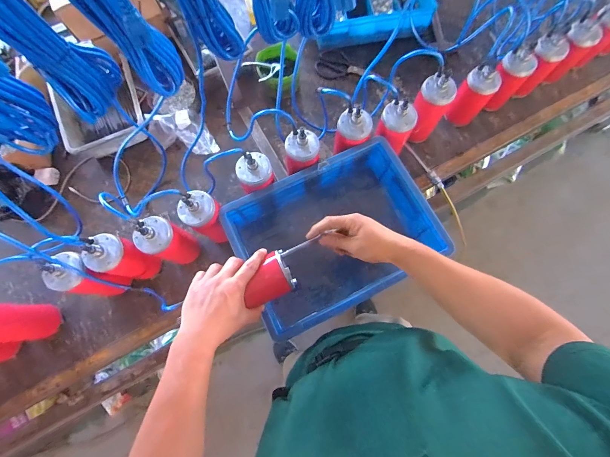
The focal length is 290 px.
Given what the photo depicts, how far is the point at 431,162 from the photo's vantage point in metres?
0.774

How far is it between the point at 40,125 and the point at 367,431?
0.587 m

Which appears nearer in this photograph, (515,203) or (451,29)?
(451,29)

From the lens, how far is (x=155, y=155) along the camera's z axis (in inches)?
30.88

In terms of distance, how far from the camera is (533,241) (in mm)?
1600

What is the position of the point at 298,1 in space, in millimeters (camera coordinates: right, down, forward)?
(-10, -358, 451)

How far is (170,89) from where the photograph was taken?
1.471ft

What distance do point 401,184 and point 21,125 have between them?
0.654 m

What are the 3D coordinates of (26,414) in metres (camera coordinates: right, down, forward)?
(-1.179, 0.788, 1.213)

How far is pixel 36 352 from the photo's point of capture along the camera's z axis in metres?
0.669

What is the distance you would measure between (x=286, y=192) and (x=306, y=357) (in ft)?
1.121

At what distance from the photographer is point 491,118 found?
791mm

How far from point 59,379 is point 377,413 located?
73.6 centimetres

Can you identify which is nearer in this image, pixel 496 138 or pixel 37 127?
pixel 37 127

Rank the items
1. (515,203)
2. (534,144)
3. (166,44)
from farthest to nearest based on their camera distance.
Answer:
1. (515,203)
2. (534,144)
3. (166,44)

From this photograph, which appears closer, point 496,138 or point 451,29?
point 496,138

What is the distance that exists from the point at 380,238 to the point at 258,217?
28.2cm

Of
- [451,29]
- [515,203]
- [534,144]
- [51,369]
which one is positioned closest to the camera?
[51,369]

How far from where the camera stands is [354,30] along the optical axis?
823 millimetres

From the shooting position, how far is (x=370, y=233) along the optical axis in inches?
18.27

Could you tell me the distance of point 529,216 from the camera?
1532mm

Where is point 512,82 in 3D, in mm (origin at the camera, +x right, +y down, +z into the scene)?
(541, -381, 745)

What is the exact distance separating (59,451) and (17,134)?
1463 mm
